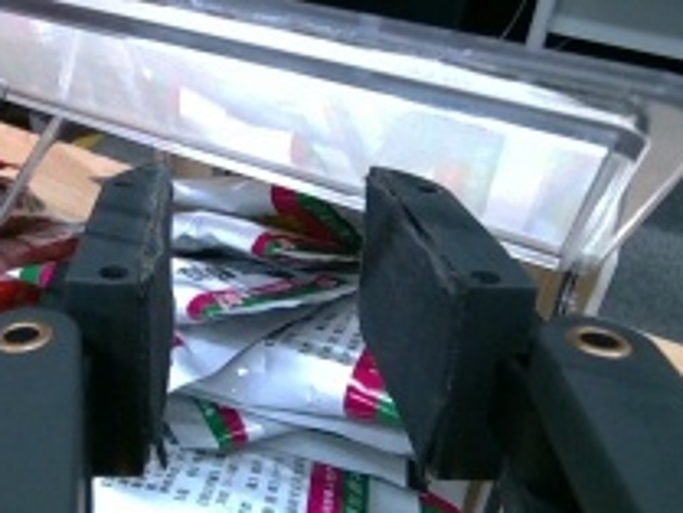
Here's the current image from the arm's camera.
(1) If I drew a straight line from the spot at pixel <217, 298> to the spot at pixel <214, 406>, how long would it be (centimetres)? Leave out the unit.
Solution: 3.1
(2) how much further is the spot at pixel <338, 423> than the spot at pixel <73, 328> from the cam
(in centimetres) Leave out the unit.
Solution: 8.5
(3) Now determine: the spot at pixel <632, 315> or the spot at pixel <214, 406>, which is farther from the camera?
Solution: spot at pixel <632, 315>
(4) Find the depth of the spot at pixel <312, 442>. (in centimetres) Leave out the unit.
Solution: 16.9
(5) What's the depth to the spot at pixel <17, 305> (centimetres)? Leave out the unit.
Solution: 18.2
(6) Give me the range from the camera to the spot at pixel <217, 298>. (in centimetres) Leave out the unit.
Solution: 15.0
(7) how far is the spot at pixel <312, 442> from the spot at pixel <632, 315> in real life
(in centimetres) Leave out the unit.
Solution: 136.8
